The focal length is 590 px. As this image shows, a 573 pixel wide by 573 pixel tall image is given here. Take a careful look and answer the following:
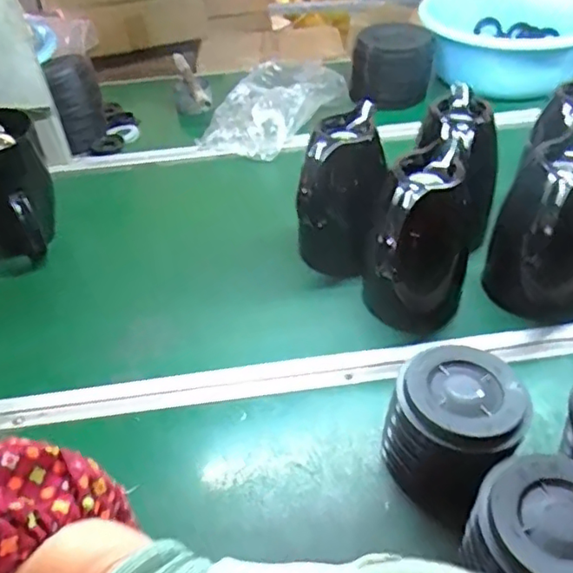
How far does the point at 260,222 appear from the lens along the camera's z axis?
1.069 m

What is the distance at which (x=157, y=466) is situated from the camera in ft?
2.056

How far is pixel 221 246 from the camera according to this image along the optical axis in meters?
1.059

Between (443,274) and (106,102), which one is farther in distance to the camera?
(106,102)

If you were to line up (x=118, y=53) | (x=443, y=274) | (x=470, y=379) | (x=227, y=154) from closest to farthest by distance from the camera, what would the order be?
(x=470, y=379), (x=443, y=274), (x=227, y=154), (x=118, y=53)

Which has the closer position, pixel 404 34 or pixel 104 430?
pixel 104 430

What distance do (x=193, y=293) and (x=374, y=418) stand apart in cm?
49.2

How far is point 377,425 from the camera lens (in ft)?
2.120

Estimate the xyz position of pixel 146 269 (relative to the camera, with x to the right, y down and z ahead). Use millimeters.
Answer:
(-237, -29, 999)

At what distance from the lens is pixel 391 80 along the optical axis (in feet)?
3.989

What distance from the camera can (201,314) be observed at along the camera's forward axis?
1049 mm

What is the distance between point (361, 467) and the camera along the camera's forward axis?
608 mm

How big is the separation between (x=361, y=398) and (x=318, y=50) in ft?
4.885

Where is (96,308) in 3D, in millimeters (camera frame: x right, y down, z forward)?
(-306, 36, 955)

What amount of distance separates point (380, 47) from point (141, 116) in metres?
0.488

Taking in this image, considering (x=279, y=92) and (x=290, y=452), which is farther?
(x=279, y=92)

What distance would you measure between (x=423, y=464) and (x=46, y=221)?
631mm

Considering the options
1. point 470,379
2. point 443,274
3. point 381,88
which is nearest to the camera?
point 470,379

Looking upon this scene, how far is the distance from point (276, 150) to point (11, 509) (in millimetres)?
909

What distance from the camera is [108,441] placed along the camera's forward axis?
2.124 ft

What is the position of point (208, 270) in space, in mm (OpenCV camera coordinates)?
(-139, -29, 1055)

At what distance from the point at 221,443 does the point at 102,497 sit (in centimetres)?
35.9

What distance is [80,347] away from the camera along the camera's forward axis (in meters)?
0.942
